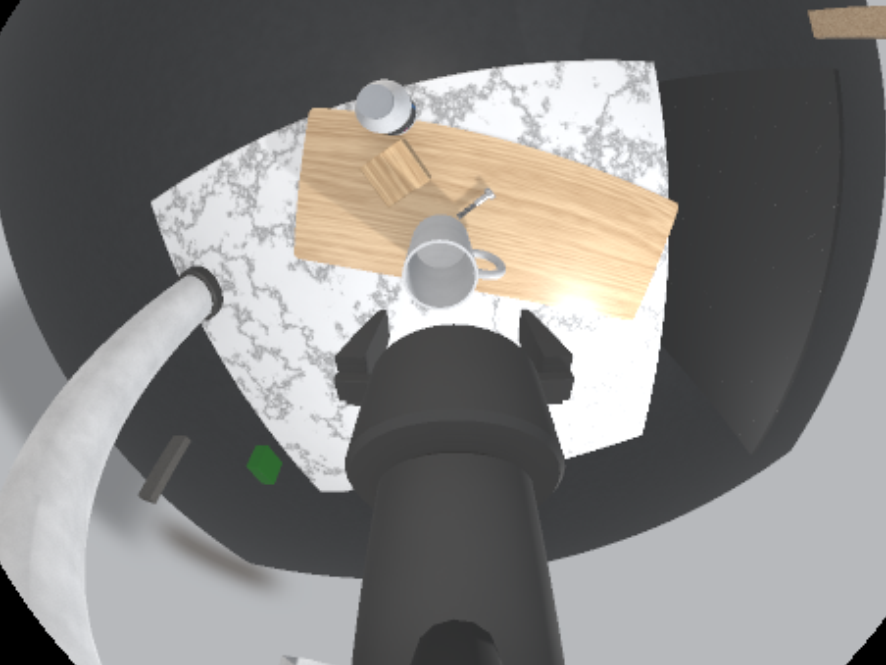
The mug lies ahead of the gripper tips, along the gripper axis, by 0.247 m.
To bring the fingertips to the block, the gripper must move 0.059 m left, 0.068 m up and 0.193 m forward.
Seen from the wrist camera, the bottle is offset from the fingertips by 0.059 m left.
